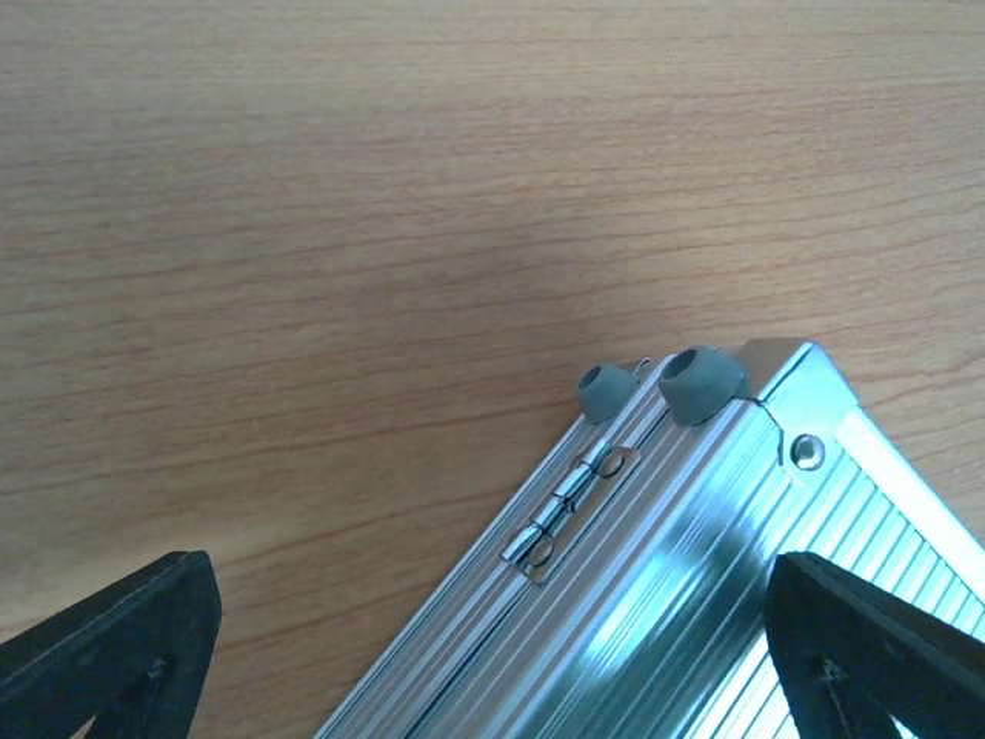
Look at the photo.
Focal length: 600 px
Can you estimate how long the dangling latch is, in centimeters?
2.9 cm
